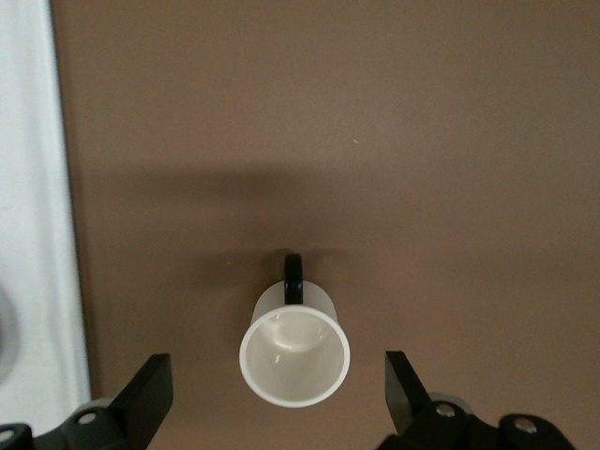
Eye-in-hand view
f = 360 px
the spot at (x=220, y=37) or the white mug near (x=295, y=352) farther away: The white mug near (x=295, y=352)
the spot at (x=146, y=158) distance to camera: 360 mm
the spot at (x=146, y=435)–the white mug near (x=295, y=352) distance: 288 mm
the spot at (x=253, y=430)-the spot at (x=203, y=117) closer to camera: The spot at (x=203, y=117)
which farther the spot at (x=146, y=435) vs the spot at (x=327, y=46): The spot at (x=327, y=46)
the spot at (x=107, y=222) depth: 372 mm
